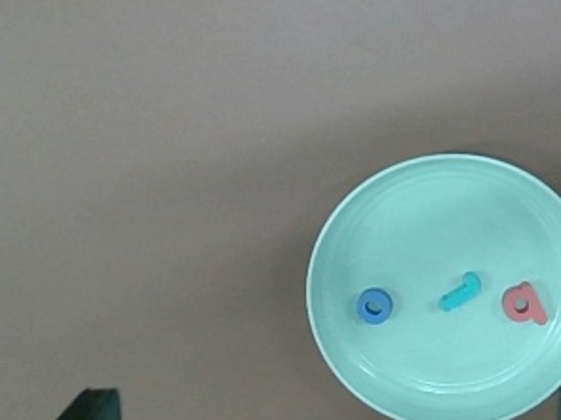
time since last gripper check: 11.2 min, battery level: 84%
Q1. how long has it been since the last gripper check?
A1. 11.2 min

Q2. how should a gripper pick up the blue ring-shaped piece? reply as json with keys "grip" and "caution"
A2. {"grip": "close gently on its outer sides from above", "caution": "avoid pressing down on or tipping the dish under it"}

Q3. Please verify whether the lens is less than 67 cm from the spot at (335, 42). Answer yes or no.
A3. yes

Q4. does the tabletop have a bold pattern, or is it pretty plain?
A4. it's a plain brownish-grey surface with no bold pattern.

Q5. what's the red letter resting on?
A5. a light teal plate

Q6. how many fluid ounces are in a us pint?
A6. there are 16 us fluid ounces in a us pint.

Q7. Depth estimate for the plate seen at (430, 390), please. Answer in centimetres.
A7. 53.4 cm

